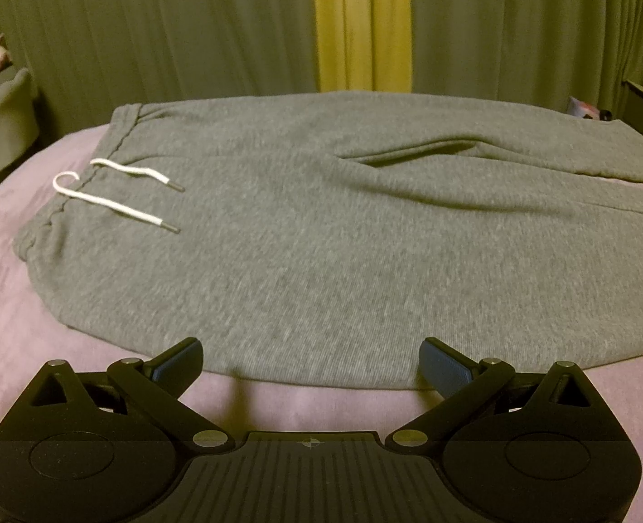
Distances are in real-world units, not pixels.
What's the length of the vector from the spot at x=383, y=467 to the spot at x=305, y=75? 50.4 in
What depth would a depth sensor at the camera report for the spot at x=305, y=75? 43.9 in
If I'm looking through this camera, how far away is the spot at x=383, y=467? 2.1 in
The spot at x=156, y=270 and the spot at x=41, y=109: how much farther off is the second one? 34.1 in
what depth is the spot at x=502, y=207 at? 10.5 in
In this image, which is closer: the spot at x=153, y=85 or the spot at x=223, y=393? the spot at x=223, y=393
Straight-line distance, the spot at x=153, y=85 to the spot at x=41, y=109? 27.3 in
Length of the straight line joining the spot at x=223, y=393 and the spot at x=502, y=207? 10.3 in
